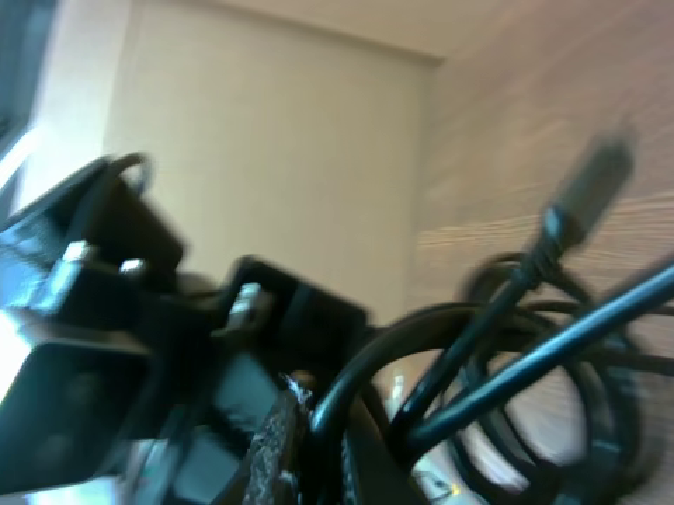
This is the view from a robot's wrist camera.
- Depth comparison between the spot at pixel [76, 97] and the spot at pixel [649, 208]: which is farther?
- The spot at pixel [76, 97] lies farther out.
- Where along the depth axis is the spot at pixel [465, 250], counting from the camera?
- 782 millimetres.
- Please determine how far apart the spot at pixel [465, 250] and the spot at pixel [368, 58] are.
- It's about 496 millimetres.
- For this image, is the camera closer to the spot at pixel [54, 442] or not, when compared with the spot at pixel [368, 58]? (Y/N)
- Y
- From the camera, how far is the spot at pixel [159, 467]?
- About 155 millimetres from the camera.
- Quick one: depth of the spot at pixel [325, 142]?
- It's roughly 980 millimetres from the lens.
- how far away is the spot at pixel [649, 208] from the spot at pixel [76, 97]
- Somewhere around 975 millimetres.
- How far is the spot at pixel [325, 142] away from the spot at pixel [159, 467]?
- Straight line: 882 millimetres.
